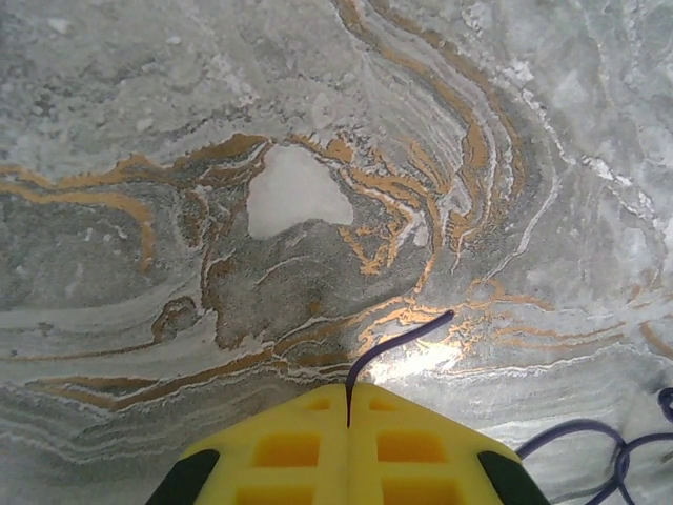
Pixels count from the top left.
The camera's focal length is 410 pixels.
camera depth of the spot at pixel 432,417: 7 centimeters.
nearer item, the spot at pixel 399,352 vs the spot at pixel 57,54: The spot at pixel 57,54.
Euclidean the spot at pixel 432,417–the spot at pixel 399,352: 2 centimeters.
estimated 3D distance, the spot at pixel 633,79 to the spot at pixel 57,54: 12 centimeters.
